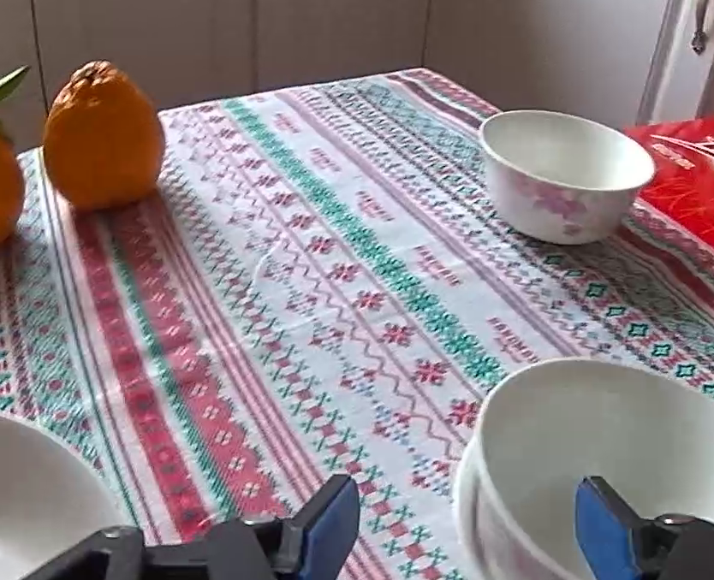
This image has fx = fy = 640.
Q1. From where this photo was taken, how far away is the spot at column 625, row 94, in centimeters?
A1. Roughly 88 cm from the viewpoint.

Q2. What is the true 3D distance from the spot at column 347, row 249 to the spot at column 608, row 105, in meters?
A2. Around 0.73 m.

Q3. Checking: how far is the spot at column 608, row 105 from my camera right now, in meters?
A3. About 0.92 m from the camera.

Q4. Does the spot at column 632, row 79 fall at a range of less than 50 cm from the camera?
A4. No.

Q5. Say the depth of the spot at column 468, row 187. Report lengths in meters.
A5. 0.43 m.

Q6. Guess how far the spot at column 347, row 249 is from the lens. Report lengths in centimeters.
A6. 37 cm, roughly.

